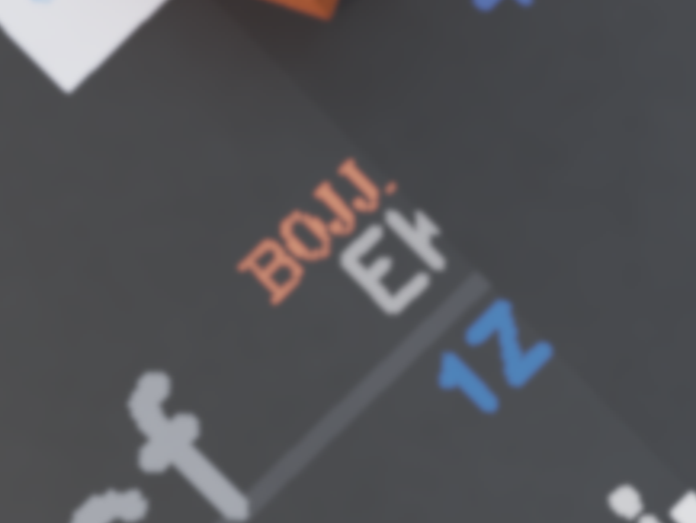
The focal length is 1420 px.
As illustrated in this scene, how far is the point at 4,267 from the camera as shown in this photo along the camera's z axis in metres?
0.176

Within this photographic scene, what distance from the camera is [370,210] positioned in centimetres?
17.3

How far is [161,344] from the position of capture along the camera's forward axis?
0.176m

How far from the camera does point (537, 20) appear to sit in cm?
17.0

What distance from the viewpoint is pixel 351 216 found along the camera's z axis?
0.568ft

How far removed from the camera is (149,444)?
0.580 feet

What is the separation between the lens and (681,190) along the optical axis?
171 millimetres

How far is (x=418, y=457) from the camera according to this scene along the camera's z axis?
0.576 feet
